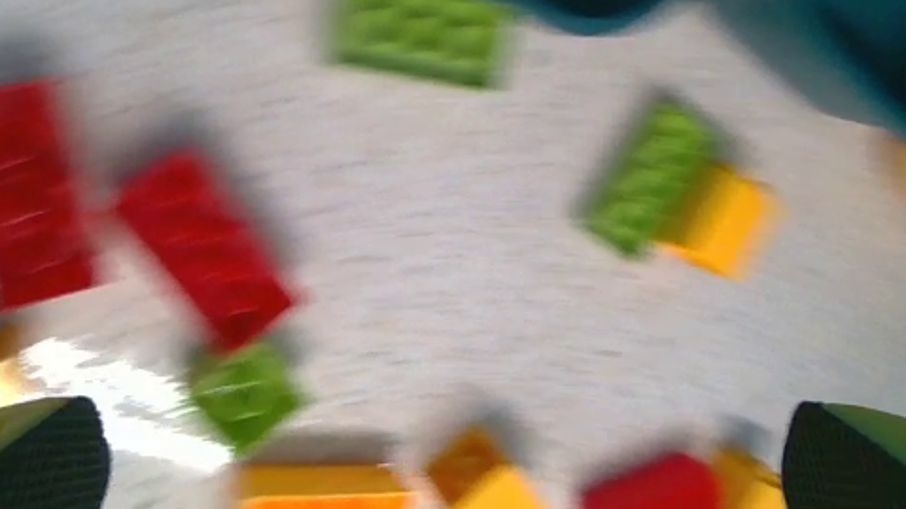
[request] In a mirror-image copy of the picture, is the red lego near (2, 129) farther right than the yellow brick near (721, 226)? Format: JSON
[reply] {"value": "yes"}
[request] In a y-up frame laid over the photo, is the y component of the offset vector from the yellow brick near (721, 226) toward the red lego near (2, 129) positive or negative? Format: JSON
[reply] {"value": "positive"}
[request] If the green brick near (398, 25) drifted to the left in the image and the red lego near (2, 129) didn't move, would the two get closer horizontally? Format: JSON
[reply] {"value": "yes"}
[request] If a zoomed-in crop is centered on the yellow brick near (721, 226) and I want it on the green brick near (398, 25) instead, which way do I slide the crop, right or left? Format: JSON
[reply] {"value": "left"}
